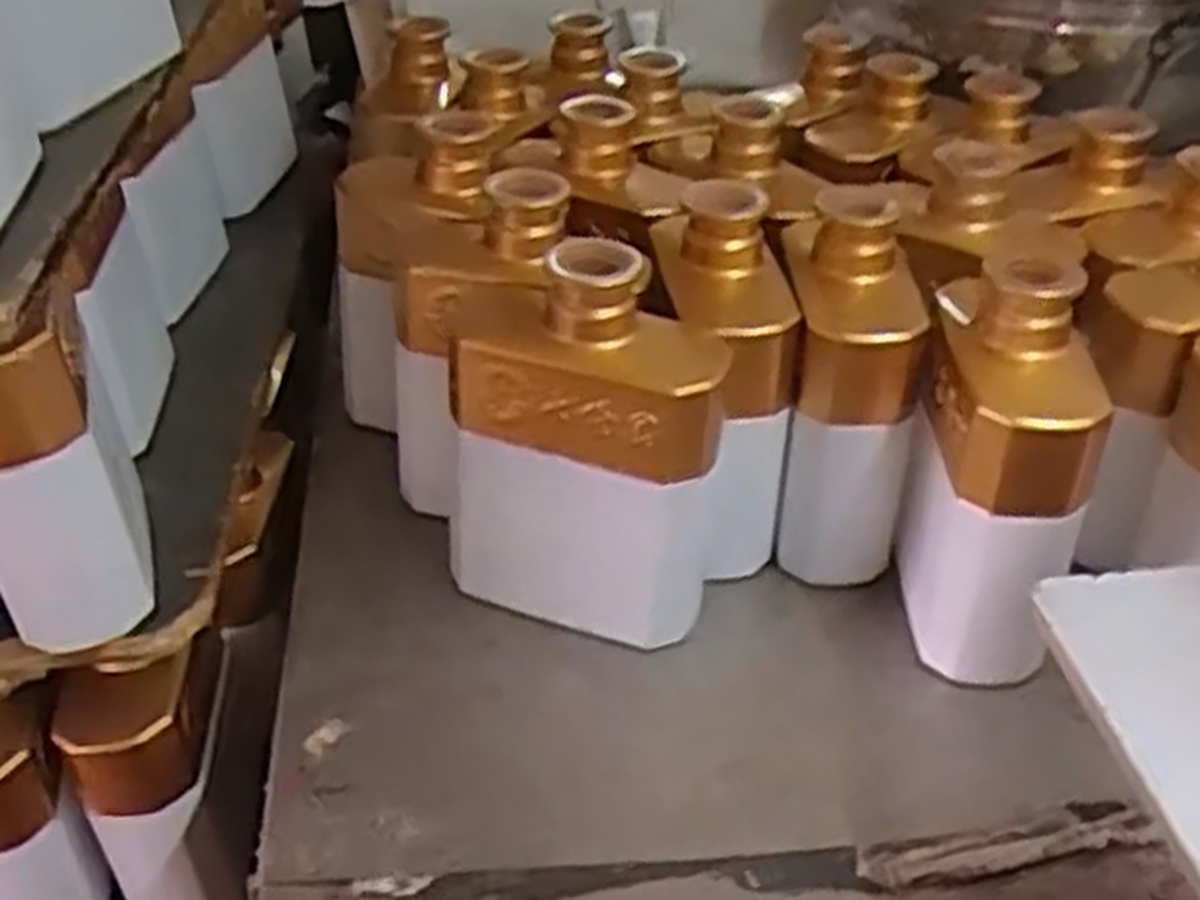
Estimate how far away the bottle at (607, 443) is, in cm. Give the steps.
Edges: (589, 238), (589, 635)
True size ≈ 16.8 cm
Size in pixels = 635 - 238 = 397 px
Focal length ≈ 1240 px
Depth = focal length · true size / size in pixels = 1240 · 16.8 / 397 = 52.5 cm
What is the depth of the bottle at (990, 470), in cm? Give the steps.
Edges: (1040, 255), (968, 686)
True size ≈ 18.1 cm
Size in pixels = √((1040 - 968)² + (686 - 255)²) = 437 px
Depth = focal length · true size / size in pixels = 1240 · 18.1 / 437 = 51.4 cm
